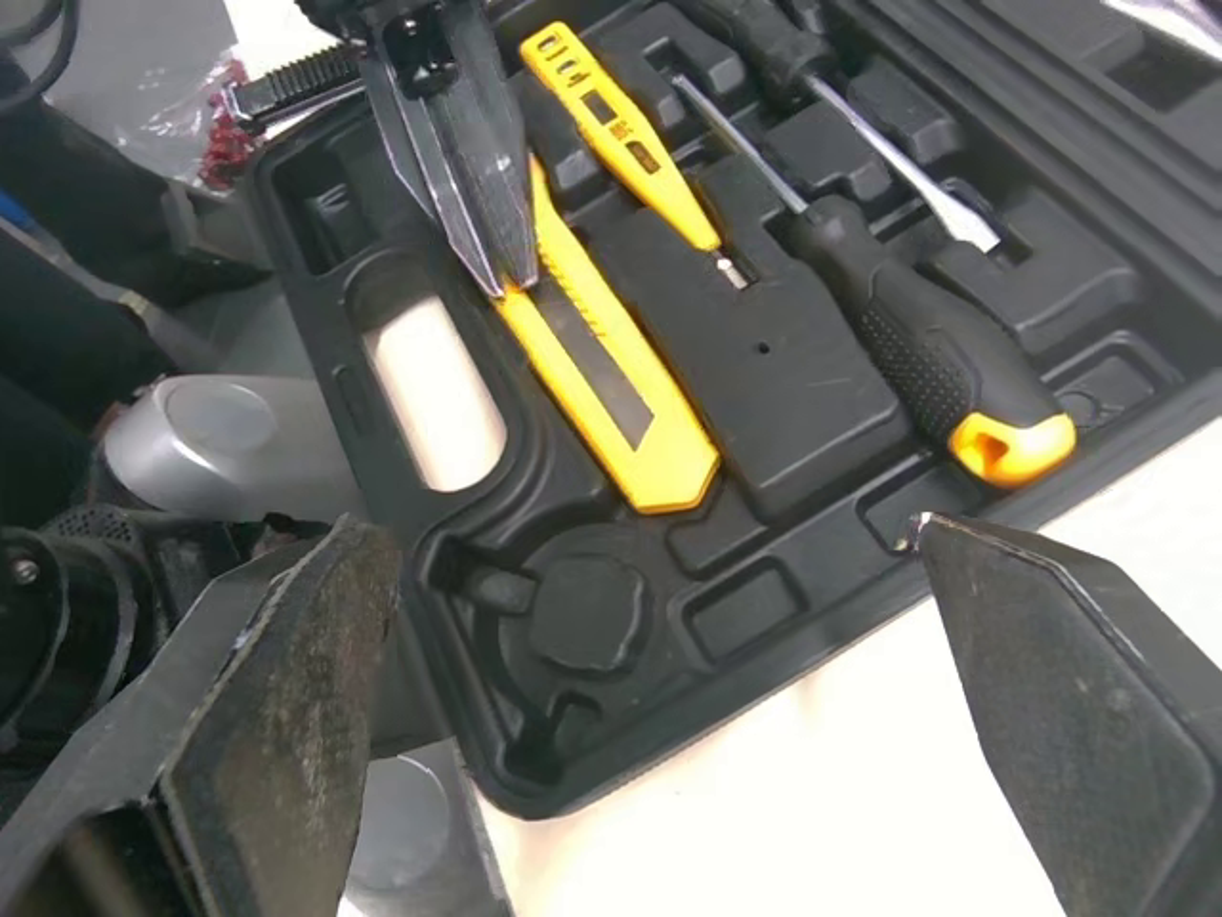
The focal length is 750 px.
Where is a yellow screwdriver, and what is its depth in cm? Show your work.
Pixel: (613, 125)
Edge pixels: (618, 177), (661, 142)
Size in pixels = √((661 - 618)² + (177 - 142)²) = 55 px
Real size ≈ 1.6 cm
Distance = focal length · real size / size in pixels = 750 · 1.6 / 55 = 21.8 cm
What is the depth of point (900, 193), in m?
0.19
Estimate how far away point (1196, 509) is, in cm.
14.4
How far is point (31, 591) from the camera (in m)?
0.23
